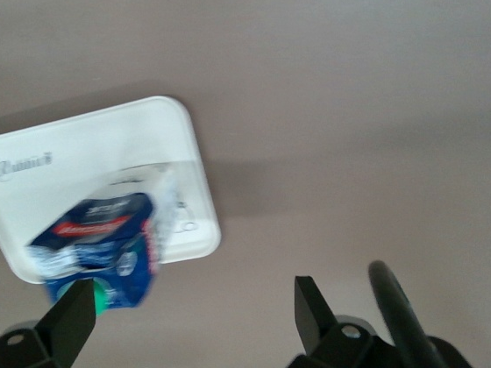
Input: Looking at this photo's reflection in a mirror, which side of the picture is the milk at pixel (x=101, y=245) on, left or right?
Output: right
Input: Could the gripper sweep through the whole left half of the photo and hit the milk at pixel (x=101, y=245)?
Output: yes
